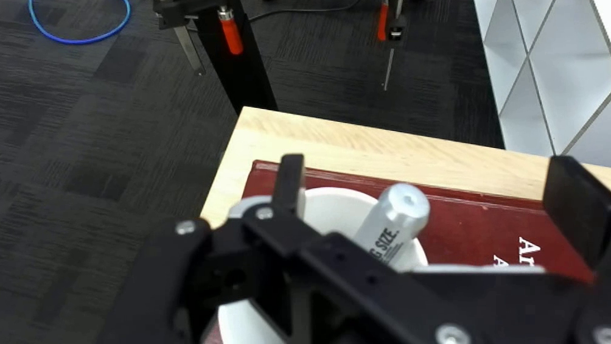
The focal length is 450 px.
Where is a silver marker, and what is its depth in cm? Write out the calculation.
Position in the image: (391, 226)
Edge pixels: (374, 206), (416, 236)
Size in the image = √((416 - 374)² + (236 - 206)²) = 52 px
Actual size ≈ 2.0 cm
Distance from the camera = focal length × actual size / size in the image = 450 × 2.0 / 52 = 17.3 cm
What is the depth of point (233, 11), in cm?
66.6
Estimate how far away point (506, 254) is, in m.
0.291
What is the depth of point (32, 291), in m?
1.173
